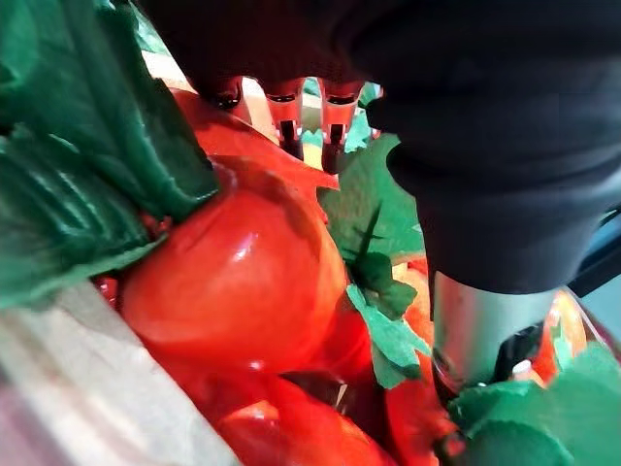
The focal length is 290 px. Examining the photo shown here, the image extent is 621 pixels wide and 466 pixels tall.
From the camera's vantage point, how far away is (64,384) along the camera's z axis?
0.229 feet

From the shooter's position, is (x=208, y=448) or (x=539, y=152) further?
(x=208, y=448)

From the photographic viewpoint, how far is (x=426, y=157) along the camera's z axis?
0.060 metres

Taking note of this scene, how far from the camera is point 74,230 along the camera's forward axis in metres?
0.072

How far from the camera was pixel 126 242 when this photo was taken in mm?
78

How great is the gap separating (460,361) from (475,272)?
3.3 cm

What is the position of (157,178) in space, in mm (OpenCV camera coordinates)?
(-42, -17, 77)

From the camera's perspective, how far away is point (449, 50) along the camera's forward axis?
0.145 feet

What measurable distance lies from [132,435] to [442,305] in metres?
0.086

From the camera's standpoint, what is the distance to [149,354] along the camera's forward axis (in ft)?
0.273

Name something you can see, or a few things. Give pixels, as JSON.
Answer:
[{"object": "glossy red vegetable", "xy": [233, 272]}]

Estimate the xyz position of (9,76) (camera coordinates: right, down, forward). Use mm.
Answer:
(-72, -39, 67)

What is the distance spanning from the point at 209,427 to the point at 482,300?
80mm

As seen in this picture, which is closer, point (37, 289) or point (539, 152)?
point (539, 152)

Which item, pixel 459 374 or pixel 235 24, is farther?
pixel 459 374

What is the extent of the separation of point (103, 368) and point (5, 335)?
2.2 centimetres

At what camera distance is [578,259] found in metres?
0.067

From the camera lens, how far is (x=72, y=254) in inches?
2.87
